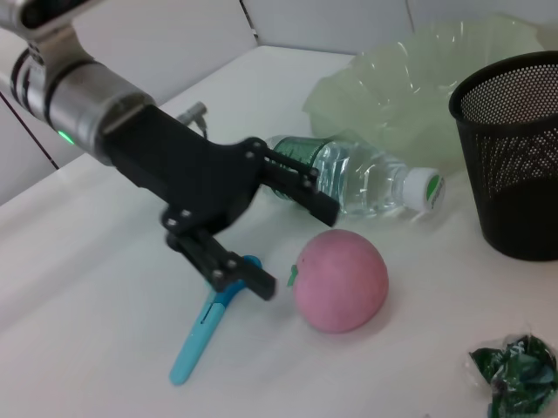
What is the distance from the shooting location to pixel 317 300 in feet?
1.081

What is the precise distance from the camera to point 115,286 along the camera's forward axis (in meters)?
0.503

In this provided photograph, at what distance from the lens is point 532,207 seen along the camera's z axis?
311 mm

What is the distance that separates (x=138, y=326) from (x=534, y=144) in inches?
12.87

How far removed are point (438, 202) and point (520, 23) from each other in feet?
0.680

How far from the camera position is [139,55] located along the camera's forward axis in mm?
855

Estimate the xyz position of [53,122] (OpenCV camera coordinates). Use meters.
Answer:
(-0.158, -0.060, 0.363)

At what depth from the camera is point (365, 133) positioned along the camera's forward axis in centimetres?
52.8

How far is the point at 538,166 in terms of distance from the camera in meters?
0.293

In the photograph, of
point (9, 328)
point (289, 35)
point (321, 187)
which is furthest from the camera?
point (289, 35)

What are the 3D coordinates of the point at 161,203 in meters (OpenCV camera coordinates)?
(-0.141, -0.008, 0.602)

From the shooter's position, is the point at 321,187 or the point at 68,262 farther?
the point at 68,262

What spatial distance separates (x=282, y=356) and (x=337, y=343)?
3.9 centimetres

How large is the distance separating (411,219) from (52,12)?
287mm

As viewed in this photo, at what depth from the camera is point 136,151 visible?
0.340 metres

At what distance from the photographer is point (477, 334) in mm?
310

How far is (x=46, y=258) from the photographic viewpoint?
1.982ft

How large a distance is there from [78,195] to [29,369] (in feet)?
1.018

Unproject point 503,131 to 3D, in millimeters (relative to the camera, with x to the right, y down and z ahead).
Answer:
(116, -42, 284)

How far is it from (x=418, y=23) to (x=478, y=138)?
34.6 centimetres

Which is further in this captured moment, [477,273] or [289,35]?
[289,35]

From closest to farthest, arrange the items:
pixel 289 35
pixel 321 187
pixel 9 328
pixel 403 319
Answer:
pixel 403 319
pixel 321 187
pixel 9 328
pixel 289 35

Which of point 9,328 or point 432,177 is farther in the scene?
point 9,328
